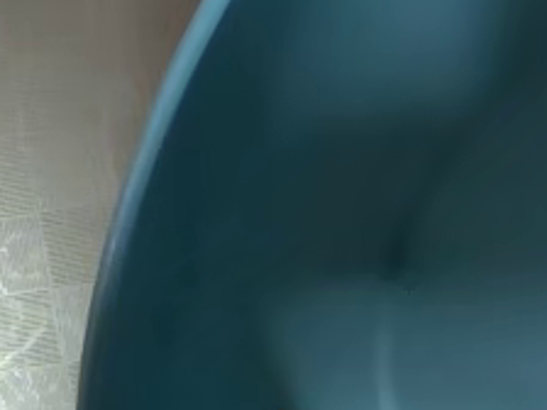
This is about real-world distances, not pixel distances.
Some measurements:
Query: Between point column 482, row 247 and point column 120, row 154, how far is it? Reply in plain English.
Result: About 2.2 inches, straight-line.
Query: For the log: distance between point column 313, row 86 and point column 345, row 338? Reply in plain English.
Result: Best guess: 1.5 inches.
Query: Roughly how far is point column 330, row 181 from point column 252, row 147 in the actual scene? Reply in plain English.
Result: ~0.6 inches
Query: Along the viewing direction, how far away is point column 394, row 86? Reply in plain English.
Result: It's roughly 4.2 inches from the lens.
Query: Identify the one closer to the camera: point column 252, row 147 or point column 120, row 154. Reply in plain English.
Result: Pretty sure it's point column 252, row 147.
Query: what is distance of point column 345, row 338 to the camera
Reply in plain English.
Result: It's 4.6 inches away.
